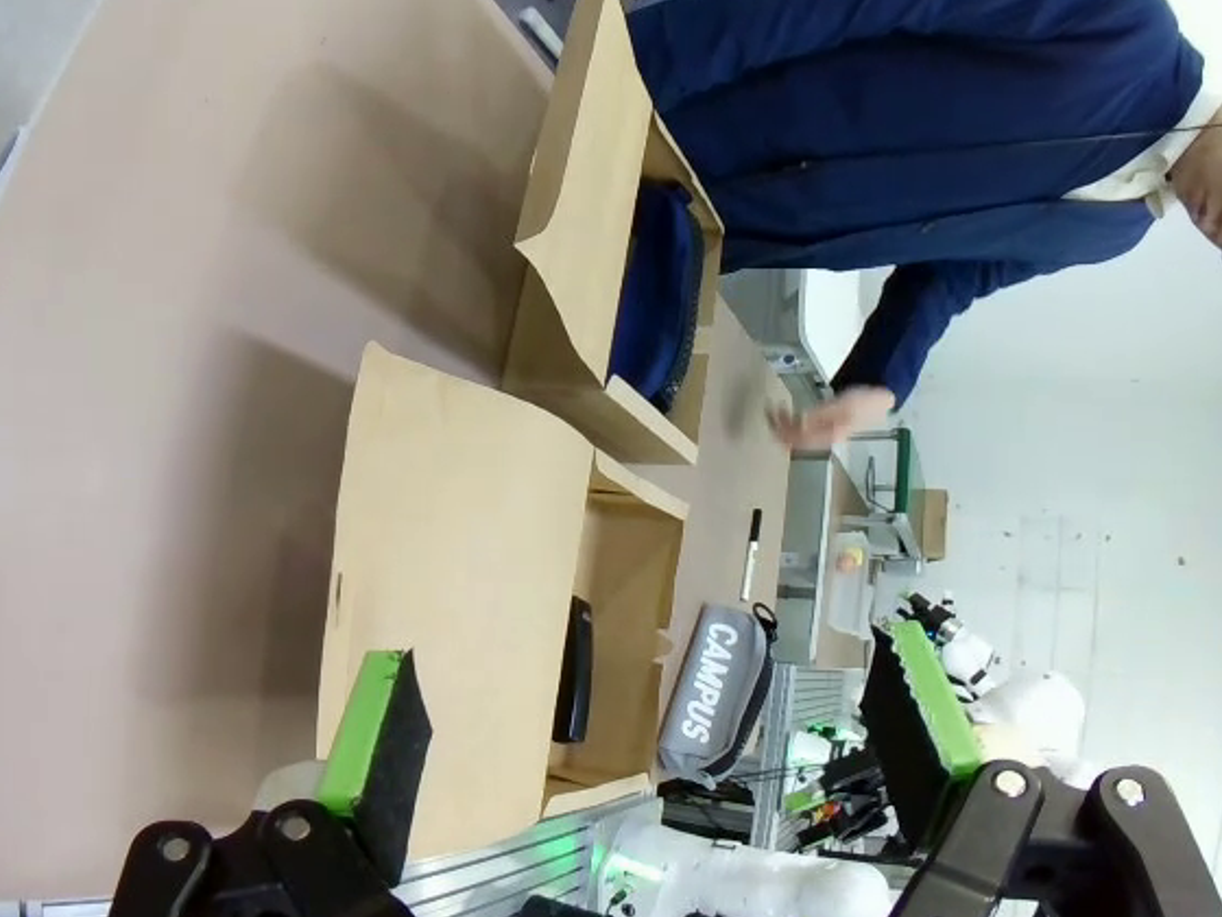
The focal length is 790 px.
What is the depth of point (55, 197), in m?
0.264
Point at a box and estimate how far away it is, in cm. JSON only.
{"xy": [483, 514], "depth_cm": 40.8}
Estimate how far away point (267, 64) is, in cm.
35.9
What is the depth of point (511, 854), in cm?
83.9
